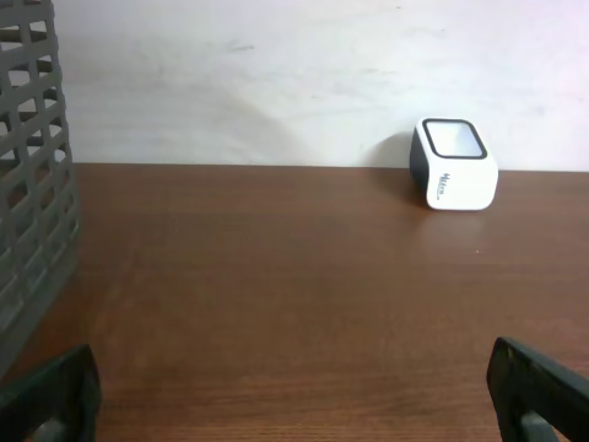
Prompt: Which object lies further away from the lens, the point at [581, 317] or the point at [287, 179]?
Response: the point at [287, 179]

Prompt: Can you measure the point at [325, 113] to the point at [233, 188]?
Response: 17.8 cm

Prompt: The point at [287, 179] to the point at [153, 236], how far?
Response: 21.5 cm

